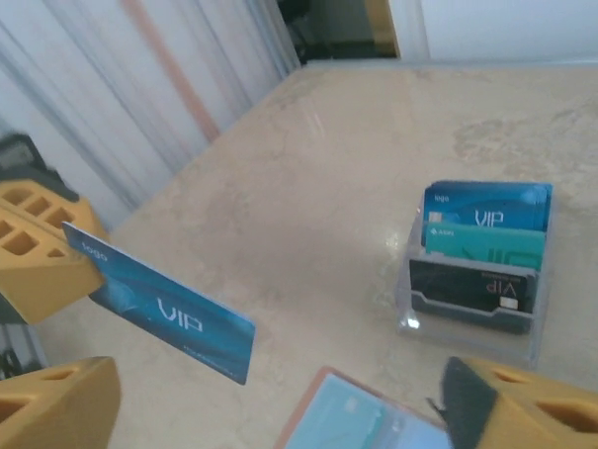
**In what sideways direction, relative to this photo, does the teal credit card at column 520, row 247 have to be moved to line up with the gripper?**
left

**Would a straight-line move of 100 millimeters from the gripper's fingertips be enough to reach the card holder at column 484, row 309? (yes/no)**
no

